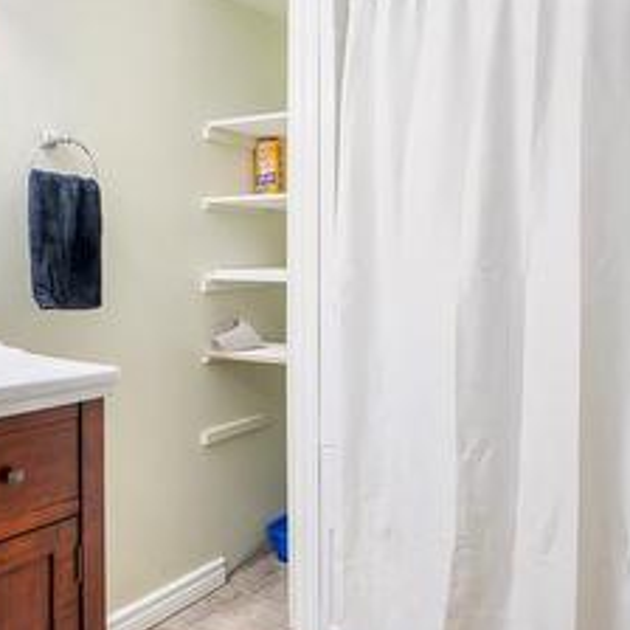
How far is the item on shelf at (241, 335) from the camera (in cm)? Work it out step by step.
Opposite edges: (212, 340), (264, 340)
True size ≈ 18.0 cm
Size in the image = 264 - 212 = 52 px
Focal length ≈ 680 px
Depth = focal length * true size / size in the image = 680 * 18.0 / 52 = 235.4 cm
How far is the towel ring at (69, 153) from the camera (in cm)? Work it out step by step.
Opposite edges: (32, 162), (99, 172)
True size ≈ 17.7 cm
Size in the image = sqrt((99 - 32)^2 + (172 - 162)^2) = 68 px
Depth = focal length * true size / size in the image = 680 * 17.7 / 68 = 177.0 cm
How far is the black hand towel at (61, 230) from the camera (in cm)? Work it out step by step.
Opposite edges: (63, 172), (63, 311)
True size ≈ 35.0 cm
Size in the image = 311 - 172 = 139 px
Depth = focal length * true size / size in the image = 680 * 35.0 / 139 = 171.2 cm
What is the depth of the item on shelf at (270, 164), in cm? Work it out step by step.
Opposite edges: (269, 136), (268, 194)
True size ≈ 20.1 cm
Size in the image = sqrt((269 - 268)^2 + (194 - 136)^2) = 58 px
Depth = focal length * true size / size in the image = 680 * 20.1 / 58 = 235.7 cm
